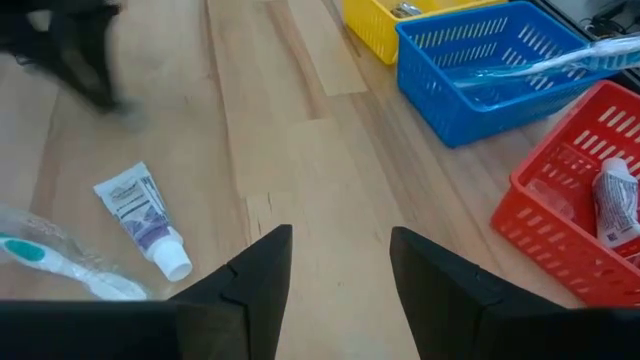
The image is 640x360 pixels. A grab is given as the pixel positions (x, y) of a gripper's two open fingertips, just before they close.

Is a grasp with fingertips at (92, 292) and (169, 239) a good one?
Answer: No

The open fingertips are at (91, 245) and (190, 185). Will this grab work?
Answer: Yes

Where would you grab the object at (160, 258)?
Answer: [[114, 247], [184, 198]]

